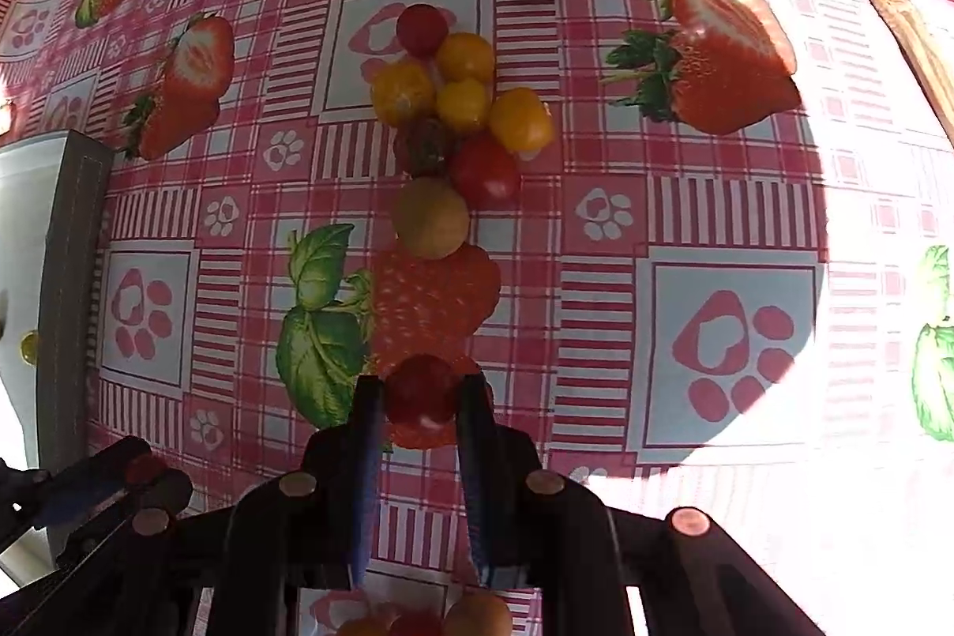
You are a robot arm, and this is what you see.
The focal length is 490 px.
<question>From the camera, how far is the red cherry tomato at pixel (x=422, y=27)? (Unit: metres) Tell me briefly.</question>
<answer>Its depth is about 0.164 metres.</answer>
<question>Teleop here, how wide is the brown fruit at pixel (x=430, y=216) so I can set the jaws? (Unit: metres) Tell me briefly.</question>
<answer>Maybe 0.024 metres.</answer>
